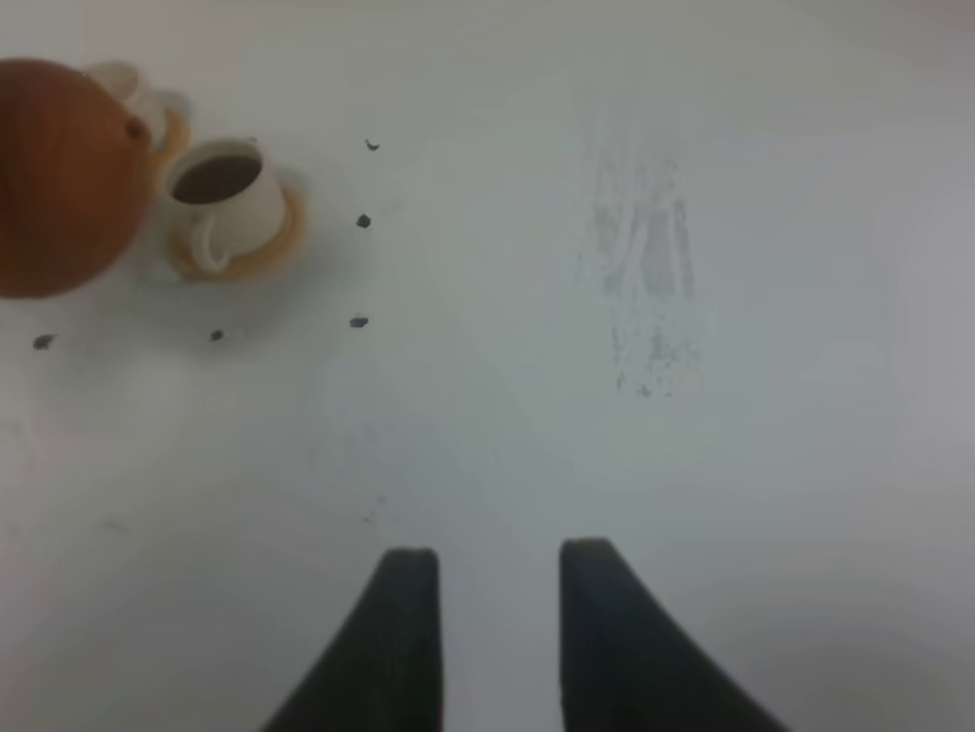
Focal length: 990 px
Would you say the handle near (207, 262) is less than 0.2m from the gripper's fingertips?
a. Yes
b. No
b.
